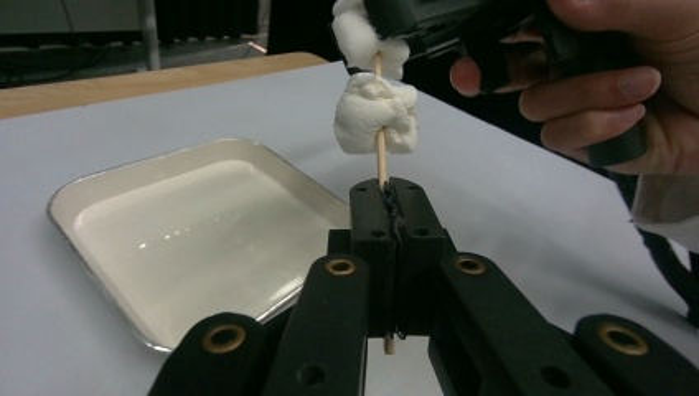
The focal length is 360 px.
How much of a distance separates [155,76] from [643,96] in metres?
0.468

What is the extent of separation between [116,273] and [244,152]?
13.7 cm

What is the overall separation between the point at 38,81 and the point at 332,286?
1.882 metres

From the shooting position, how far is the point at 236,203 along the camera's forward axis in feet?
0.861

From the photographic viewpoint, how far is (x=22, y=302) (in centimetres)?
17.6

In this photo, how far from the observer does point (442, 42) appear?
170 mm

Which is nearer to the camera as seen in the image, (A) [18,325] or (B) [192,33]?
(A) [18,325]

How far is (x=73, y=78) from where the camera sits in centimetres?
148.2

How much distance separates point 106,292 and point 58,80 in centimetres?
175.2

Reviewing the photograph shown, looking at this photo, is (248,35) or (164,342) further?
(248,35)

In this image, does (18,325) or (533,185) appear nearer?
(18,325)

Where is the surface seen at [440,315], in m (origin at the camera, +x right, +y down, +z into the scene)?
(0.019, 0.024, 0.074)

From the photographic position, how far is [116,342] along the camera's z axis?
17.1cm

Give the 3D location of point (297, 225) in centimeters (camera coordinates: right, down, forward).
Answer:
(-3.8, 1.9, 25.9)

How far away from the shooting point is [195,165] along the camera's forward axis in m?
0.279

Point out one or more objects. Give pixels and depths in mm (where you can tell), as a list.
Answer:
- thin wooden skewer [379, 162]
- shallow white tray [190, 223]: 238 mm

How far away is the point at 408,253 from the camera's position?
7.7 centimetres

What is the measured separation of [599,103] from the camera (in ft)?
0.529
